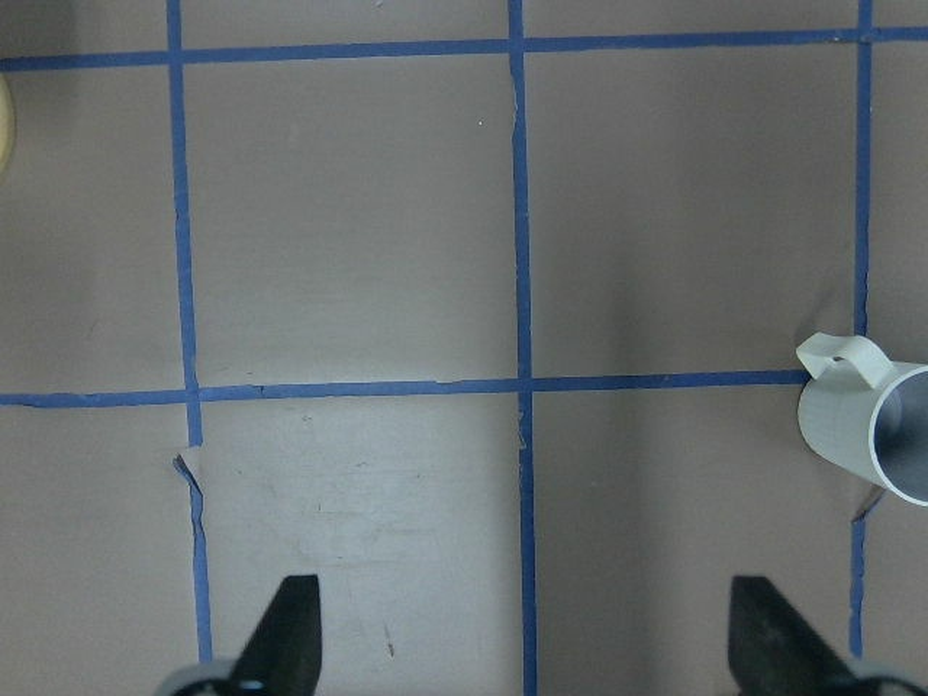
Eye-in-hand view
Query: you're the gripper. is the cup less than 17 cm from your fingertips? True or false?
Result: False.
